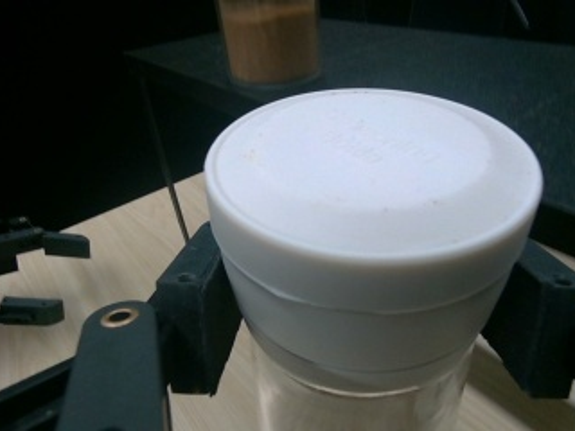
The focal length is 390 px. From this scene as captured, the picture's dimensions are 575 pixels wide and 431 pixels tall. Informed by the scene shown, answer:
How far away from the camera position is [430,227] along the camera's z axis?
6.0 centimetres

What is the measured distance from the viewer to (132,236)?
0.48m

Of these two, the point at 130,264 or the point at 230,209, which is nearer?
the point at 230,209

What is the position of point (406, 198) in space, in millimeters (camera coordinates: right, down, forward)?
(20, -3, 65)

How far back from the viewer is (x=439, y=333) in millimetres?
67

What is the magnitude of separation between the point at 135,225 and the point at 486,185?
1.599 feet

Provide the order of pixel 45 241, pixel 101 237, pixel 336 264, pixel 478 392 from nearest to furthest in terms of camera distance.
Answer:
1. pixel 336 264
2. pixel 478 392
3. pixel 45 241
4. pixel 101 237

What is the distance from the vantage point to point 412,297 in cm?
6.0

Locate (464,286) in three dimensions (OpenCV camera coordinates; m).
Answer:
(0.029, 0.012, 0.061)

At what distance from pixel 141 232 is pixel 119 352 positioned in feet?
1.47

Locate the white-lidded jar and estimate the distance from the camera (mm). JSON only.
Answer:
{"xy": [369, 250], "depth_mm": 58}

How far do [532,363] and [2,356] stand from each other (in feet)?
1.36

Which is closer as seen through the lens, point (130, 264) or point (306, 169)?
point (306, 169)

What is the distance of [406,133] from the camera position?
0.261ft

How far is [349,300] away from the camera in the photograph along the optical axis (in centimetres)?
6.1

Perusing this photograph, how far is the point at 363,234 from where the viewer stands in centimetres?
6.0

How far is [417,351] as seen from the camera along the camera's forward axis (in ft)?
0.23

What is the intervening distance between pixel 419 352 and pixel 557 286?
1.18 inches
